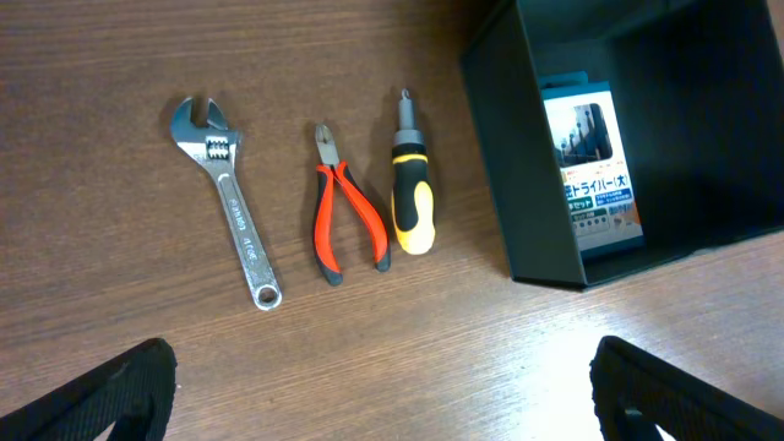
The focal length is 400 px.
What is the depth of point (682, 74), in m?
0.345
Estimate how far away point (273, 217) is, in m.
0.276
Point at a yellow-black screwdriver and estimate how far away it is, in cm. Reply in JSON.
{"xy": [412, 190], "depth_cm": 26.8}
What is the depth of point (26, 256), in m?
0.243
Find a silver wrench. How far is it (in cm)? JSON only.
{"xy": [208, 142], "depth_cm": 25.9}
